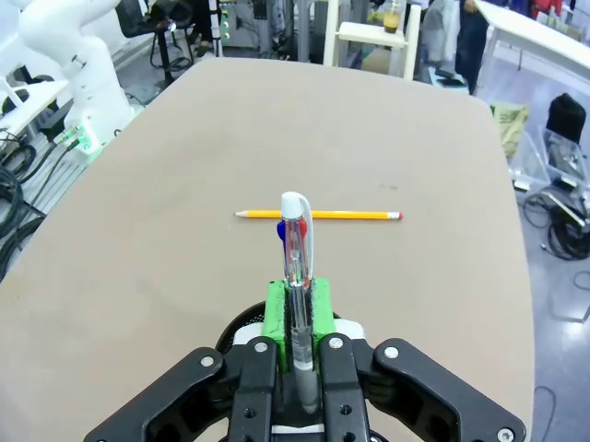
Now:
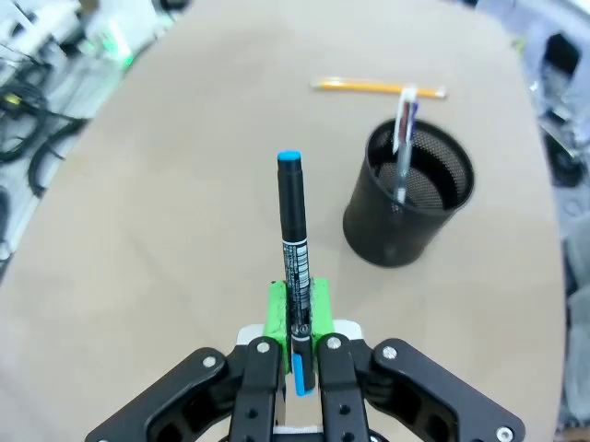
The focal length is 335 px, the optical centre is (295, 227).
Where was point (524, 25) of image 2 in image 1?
[527, 93]
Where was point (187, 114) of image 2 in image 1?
[106, 243]
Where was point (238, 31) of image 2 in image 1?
[179, 139]
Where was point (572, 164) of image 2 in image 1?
[582, 233]
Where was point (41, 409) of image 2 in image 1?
out of view
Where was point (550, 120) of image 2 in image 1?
[558, 188]
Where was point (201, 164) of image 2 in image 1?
[107, 305]
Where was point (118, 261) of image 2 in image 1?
[30, 393]
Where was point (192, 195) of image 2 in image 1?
[94, 340]
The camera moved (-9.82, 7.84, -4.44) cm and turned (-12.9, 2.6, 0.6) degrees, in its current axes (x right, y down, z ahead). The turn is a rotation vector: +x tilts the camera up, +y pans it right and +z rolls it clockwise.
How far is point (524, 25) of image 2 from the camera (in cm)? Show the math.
In image 1: (527, 93)
Lens distortion: too large to triangulate
Depth by eye ≈ 234.4 cm
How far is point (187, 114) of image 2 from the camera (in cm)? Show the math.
In image 1: (106, 243)
Lens distortion: too large to triangulate
Depth by eye ≈ 36.1 cm
